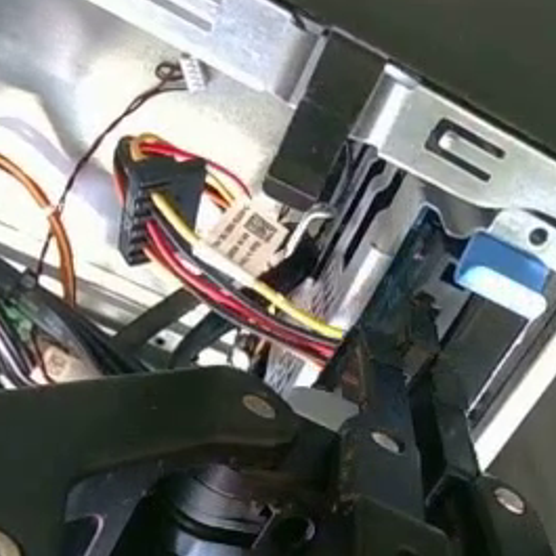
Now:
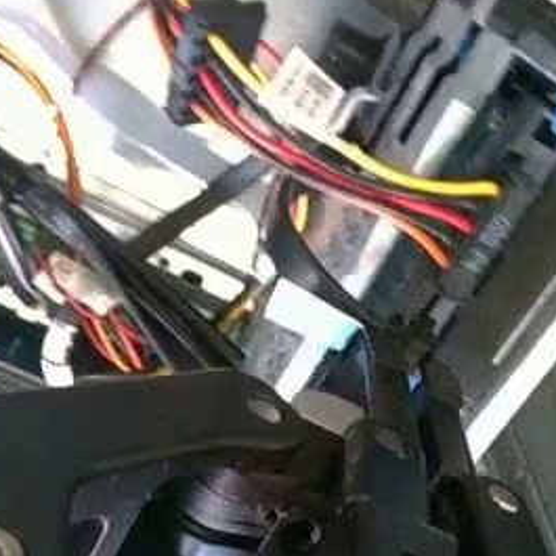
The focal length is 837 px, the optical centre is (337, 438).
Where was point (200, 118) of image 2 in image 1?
[148, 258]
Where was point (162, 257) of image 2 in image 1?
[158, 336]
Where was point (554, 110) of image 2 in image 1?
[457, 259]
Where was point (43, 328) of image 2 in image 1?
hidden
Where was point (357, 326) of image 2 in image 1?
hidden
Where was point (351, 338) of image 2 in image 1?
hidden
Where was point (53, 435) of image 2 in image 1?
on the gripper
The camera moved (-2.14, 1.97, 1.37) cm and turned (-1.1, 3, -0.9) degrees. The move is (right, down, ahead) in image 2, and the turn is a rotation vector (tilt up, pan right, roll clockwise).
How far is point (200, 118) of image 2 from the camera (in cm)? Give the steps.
Match in image 1: (148, 258)
Lens distortion: small
With the camera's turn undone = (148, 258) rotated by (1.1, -3, 0.9) degrees = (103, 235)
Shift in y = 235 − 118 = 117 px
Pixels from centre = 235 − 438 = -203 px
Depth = (focal length × move down − pixels from centre × move ahead) / shift = (837 × 1.97 − (-203) × 1.37) / 117 = (1648.89 − (-278.11)) / 117 = 1927 / 117 = 16.5 cm
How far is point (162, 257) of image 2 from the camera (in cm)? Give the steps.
Match in image 1: (158, 336)
Lens distortion: small
With the camera's turn undone = (158, 336) rotated by (1.1, -3, 0.9) degrees = (113, 315)
Shift in y = 315 − 257 = 58 px
Pixels from centre = 315 − 438 = -123 px
Depth = (focal length × move down − pixels from centre × move ahead) / shift = (837 × 1.97 − (-123) × 1.37) / 58 = (1648.89 − (-168.51)) / 58 = 1817.4 / 58 = 31.3 cm
